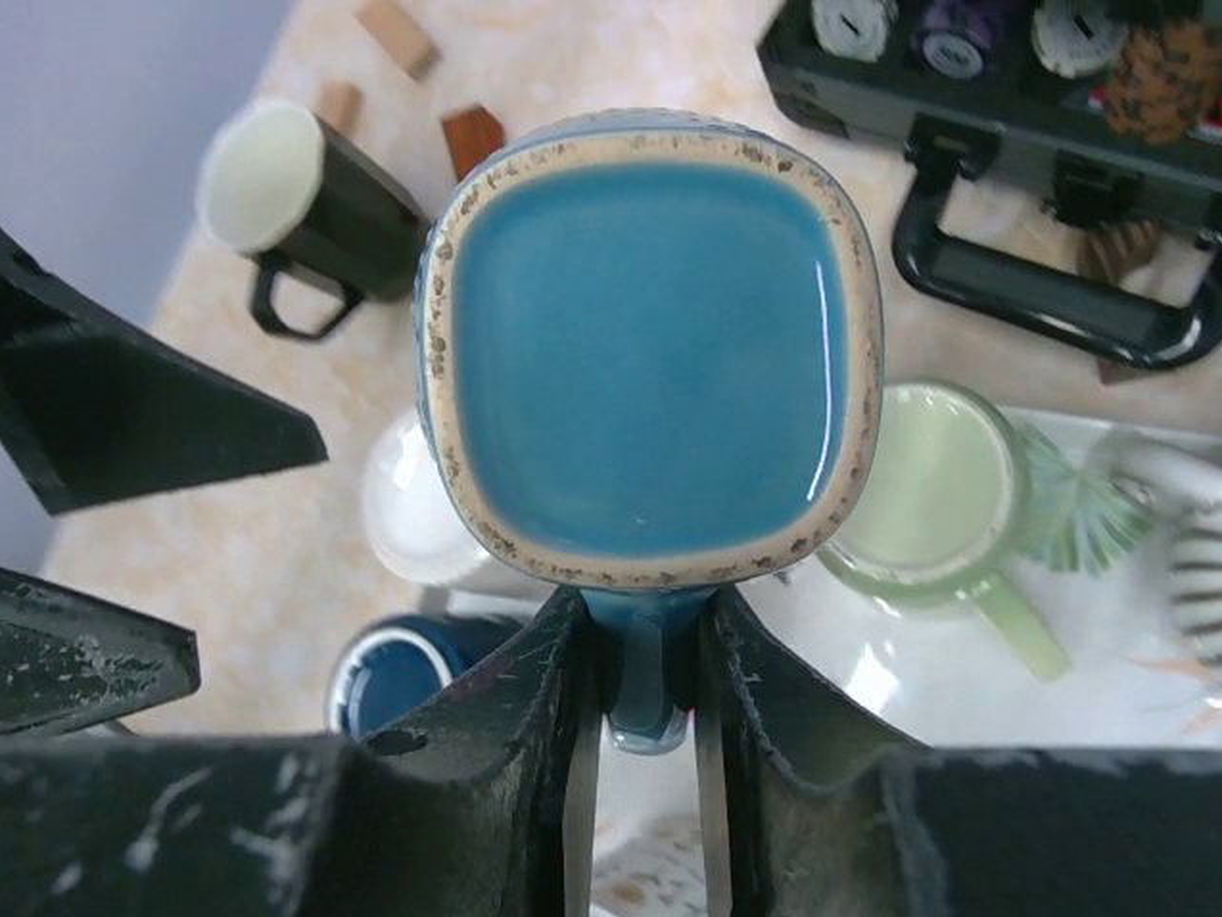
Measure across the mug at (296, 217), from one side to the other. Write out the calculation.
Physical size ≈ 8.9 cm
Edge pixels: (235, 250), (382, 171)
Apparent size = √((382 - 235)² + (250 - 171)²) = 167 px
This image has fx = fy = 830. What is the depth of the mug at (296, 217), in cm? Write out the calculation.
Distance from the camera = focal length × physical size / apparent size = 830 × 8.9 / 167 = 44.2 cm
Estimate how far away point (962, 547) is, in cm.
28.0
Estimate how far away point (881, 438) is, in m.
0.299
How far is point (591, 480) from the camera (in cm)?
9.1
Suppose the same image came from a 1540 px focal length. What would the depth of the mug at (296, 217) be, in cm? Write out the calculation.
Distance from the camera = focal length × physical size / apparent size = 1540 × 8.9 / 167 = 82.1 cm
